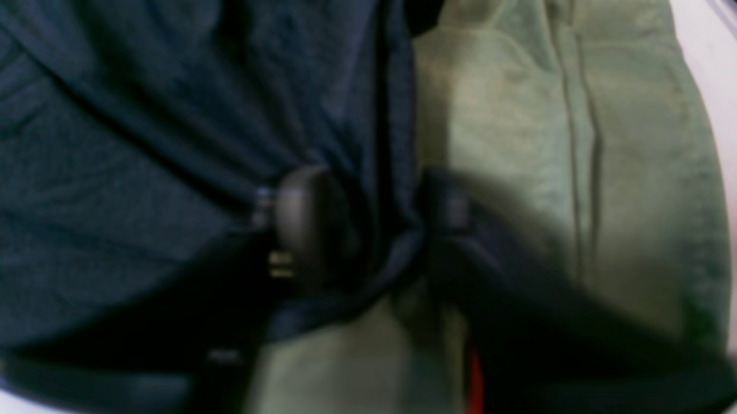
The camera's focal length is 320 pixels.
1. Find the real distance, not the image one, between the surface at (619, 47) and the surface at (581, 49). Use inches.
0.7in
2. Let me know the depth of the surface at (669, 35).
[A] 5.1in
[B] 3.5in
A
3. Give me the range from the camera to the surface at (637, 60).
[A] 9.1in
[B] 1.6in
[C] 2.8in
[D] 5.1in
D
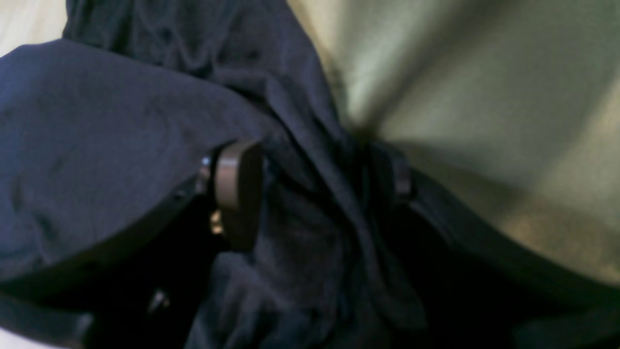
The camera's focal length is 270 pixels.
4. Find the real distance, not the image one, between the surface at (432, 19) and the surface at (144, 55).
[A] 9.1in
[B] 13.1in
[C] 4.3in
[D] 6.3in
D
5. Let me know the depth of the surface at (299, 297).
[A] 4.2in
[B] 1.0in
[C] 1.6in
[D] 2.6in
A
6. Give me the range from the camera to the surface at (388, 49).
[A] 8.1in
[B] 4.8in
B
